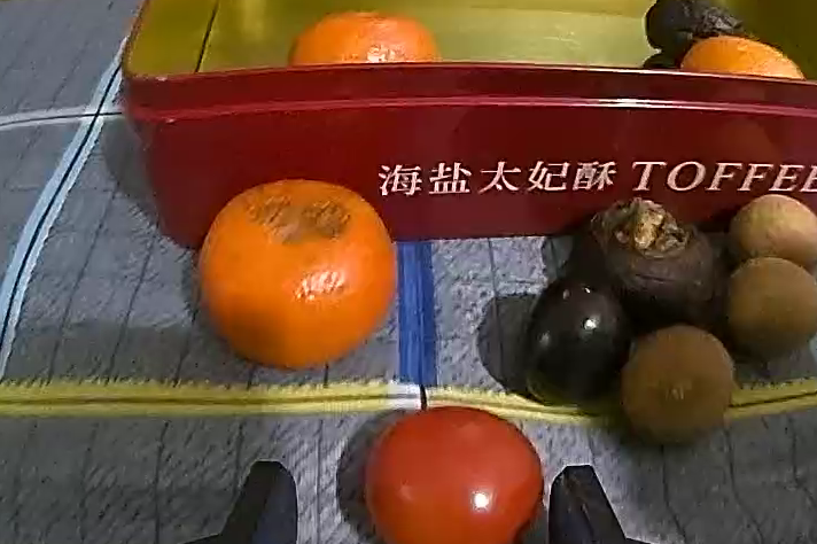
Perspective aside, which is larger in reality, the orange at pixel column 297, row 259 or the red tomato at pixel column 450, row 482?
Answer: The orange
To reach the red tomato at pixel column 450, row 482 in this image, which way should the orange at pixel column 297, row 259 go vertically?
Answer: Down
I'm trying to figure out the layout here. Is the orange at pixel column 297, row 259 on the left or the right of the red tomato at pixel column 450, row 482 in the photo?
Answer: Left
